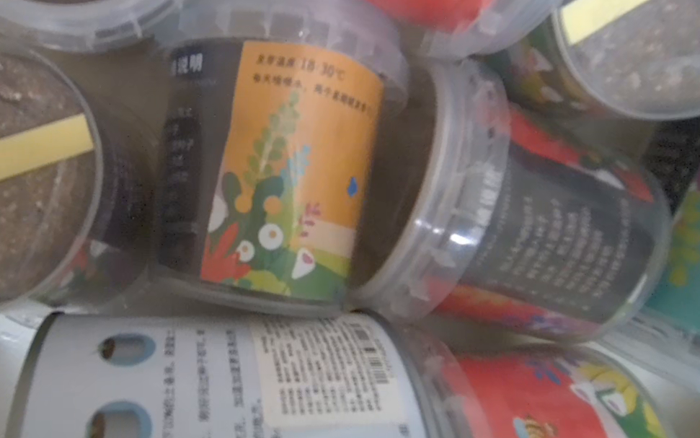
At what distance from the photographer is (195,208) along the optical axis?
0.104 meters

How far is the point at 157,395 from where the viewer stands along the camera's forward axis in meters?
0.087

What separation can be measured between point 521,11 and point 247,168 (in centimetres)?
6.8

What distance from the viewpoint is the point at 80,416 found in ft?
0.262

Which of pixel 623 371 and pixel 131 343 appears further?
pixel 623 371

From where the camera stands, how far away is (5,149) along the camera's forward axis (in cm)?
8.4

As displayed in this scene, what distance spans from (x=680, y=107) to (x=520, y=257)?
0.049 metres

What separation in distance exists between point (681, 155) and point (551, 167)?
46 millimetres

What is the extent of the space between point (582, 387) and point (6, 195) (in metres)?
0.149

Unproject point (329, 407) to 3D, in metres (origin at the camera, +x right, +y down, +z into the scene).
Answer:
(-0.005, 0.035, 0.097)

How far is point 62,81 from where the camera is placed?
88 mm

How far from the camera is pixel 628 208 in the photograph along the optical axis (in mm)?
139

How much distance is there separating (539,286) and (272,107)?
0.078 metres

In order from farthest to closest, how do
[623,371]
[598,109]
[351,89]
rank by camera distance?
[623,371] > [598,109] > [351,89]

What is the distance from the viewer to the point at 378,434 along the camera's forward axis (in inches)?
3.84

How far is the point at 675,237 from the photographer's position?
150 mm

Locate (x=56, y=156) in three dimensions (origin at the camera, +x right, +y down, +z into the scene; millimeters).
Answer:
(-60, -12, 88)

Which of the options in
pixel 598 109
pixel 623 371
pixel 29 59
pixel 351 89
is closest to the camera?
pixel 29 59

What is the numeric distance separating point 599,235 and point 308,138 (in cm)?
7.6

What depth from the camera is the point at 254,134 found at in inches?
4.04

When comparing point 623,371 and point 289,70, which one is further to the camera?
point 623,371

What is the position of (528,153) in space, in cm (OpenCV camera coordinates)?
(3.9, -1.4, 12.6)

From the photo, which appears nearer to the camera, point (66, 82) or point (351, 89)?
point (66, 82)
